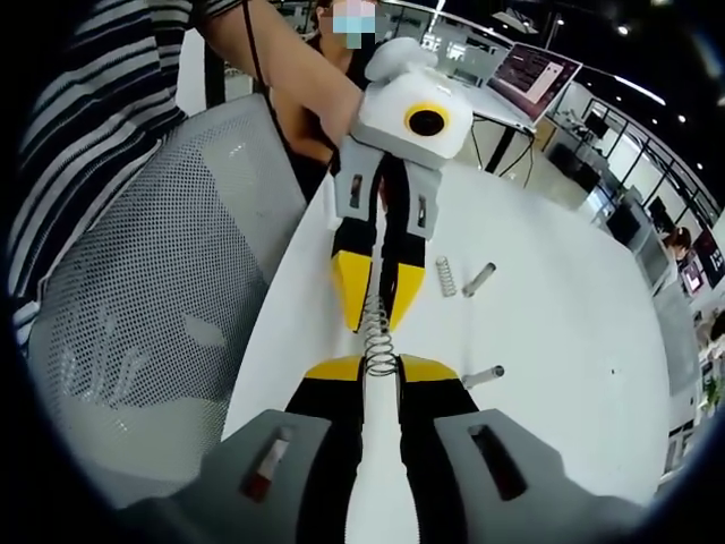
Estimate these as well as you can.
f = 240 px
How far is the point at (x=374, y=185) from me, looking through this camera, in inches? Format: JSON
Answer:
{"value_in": 6.2}
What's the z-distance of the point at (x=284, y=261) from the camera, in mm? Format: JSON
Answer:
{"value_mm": 266}
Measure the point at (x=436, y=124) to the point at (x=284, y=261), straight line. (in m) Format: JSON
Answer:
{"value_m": 0.216}
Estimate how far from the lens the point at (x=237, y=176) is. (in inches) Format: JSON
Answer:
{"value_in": 8.1}
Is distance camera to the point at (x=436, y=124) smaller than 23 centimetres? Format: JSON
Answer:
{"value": true}
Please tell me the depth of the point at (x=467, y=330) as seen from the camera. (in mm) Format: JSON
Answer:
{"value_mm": 255}
